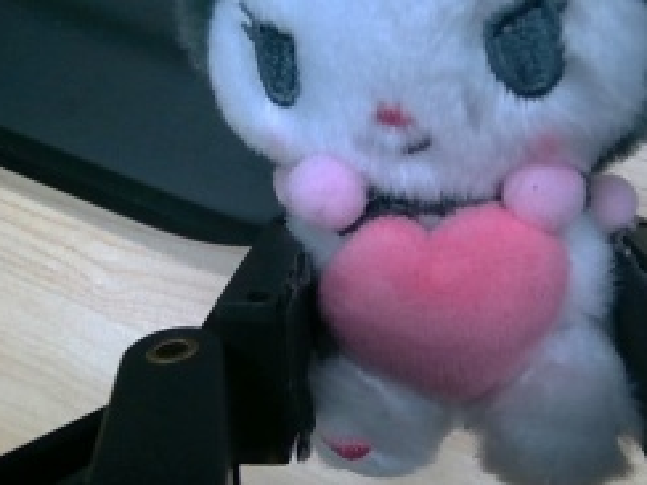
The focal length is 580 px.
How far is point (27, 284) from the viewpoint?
26.1 centimetres

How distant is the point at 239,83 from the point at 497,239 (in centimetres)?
3.9

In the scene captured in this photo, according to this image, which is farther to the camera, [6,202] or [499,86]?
[6,202]

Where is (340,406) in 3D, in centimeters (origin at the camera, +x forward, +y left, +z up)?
(8.5, -0.3, -2.4)

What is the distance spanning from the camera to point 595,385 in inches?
2.90

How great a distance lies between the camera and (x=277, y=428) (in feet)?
0.259

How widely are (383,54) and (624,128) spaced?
0.102ft

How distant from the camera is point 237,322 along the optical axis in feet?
0.244

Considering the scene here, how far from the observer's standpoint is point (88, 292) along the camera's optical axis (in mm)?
255

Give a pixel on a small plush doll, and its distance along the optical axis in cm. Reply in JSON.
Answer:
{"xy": [446, 178], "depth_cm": 7.4}

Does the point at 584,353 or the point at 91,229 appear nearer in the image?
the point at 584,353

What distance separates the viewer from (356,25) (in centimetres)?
6.4

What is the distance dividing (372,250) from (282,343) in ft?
0.055

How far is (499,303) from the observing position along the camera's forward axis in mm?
72

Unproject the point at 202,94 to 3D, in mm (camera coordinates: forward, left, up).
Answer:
(243, 48, 61)

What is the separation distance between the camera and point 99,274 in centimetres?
25.4

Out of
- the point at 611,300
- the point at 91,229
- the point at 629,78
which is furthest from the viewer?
the point at 91,229

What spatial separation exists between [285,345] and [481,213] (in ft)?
0.101
